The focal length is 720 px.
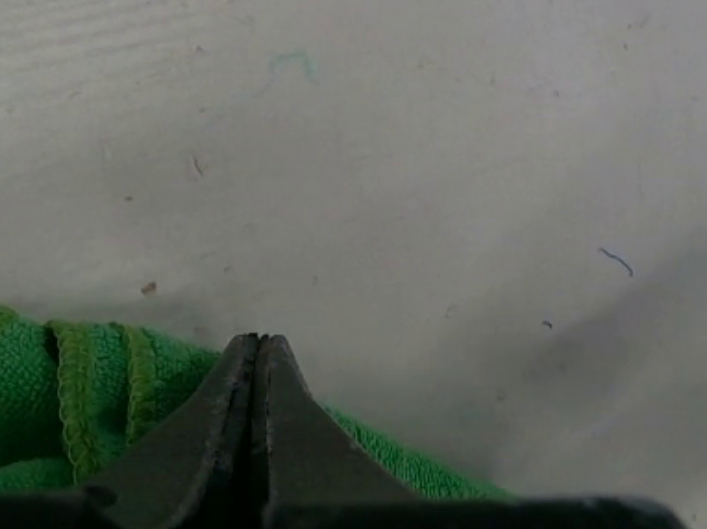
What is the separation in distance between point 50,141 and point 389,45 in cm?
9.7

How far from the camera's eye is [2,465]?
0.130 m

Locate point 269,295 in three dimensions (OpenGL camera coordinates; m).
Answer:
(-0.021, -0.007, -0.175)

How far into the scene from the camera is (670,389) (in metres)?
0.296

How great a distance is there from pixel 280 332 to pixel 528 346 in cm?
9.6

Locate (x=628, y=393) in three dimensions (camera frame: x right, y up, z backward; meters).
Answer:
(0.101, -0.047, -0.277)

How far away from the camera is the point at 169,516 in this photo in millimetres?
65

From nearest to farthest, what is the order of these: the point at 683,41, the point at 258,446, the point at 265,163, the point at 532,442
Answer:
the point at 258,446 < the point at 265,163 < the point at 532,442 < the point at 683,41

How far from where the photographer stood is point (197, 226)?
16.2cm

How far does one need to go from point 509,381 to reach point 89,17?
6.43 inches

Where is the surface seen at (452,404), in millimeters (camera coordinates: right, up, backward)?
(29, -41, -217)

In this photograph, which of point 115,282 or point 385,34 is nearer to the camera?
point 115,282

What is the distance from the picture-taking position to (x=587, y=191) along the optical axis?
256 millimetres

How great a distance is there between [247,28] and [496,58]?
0.294 ft

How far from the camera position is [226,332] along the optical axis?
6.63 inches

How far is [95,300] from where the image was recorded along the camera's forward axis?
14.8 cm

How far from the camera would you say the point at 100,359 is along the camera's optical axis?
0.449 feet

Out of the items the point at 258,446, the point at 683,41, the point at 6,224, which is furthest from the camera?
the point at 683,41

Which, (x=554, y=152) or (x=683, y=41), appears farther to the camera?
(x=683, y=41)

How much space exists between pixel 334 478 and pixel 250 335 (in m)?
0.069

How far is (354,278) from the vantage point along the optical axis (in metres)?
0.192

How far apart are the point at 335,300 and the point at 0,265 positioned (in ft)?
0.273

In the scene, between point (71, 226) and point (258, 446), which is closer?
point (258, 446)
